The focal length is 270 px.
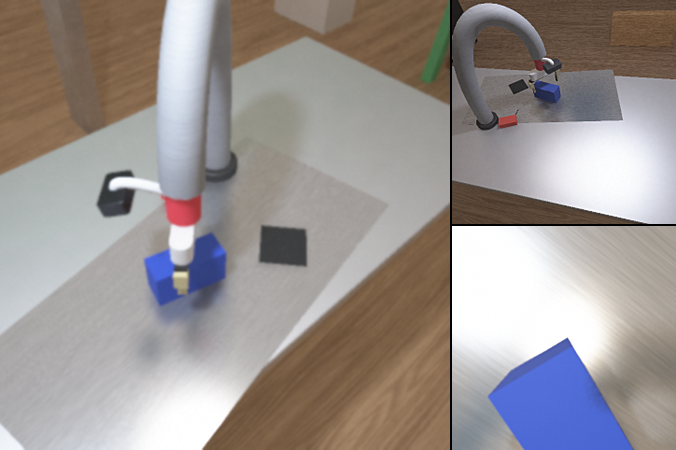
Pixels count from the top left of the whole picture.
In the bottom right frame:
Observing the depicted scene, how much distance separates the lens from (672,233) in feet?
0.622

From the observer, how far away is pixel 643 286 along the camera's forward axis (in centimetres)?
19.1

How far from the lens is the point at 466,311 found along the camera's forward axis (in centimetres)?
19.0

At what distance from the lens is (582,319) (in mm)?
192

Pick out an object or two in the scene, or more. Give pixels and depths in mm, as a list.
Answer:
- block [580, 447]: 131 mm

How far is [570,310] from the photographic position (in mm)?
192

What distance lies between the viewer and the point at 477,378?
0.194 m
